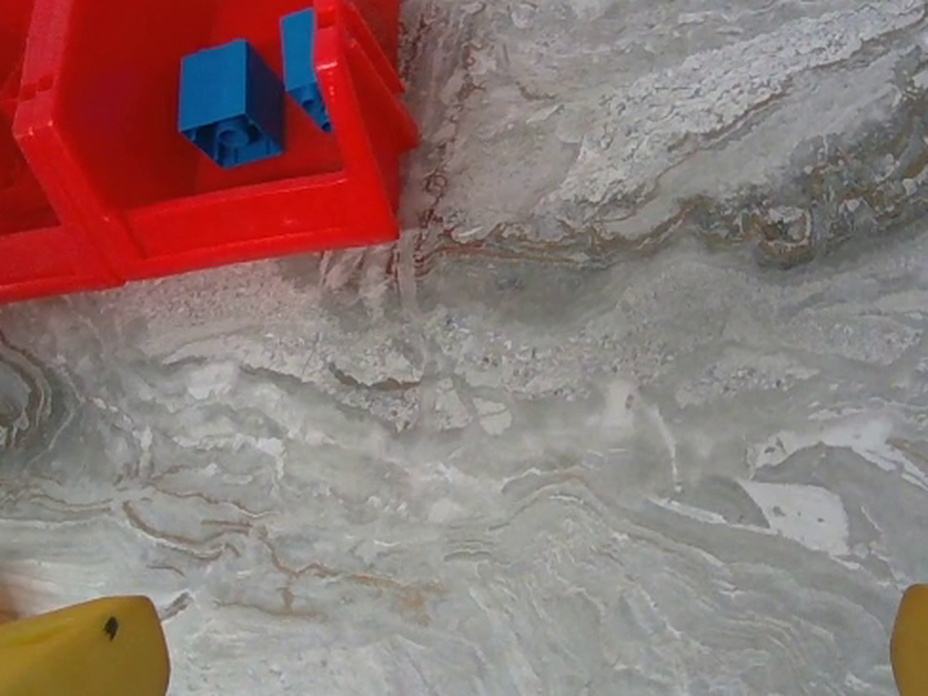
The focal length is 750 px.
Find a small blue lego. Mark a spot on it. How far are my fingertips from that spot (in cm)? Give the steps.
Where the fingertips would meet: at (530, 628), depth ≈ 9.3 cm
Small blue lego: at (229, 109), depth ≈ 30.3 cm
Forward = object depth − fingertip depth = 30.3 − 9.3 = 21.0 cm
Right of the fingertips ≈ -12.1 cm
Down from the fingertips ≈ -13.3 cm
Straight-line distance = √(forward² + right² + down²) = √(21.0² + (-12.1)² + (-13.3)²) = 27.6 cm
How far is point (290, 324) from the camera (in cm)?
30.8
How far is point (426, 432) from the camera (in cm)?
27.9
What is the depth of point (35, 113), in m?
0.265
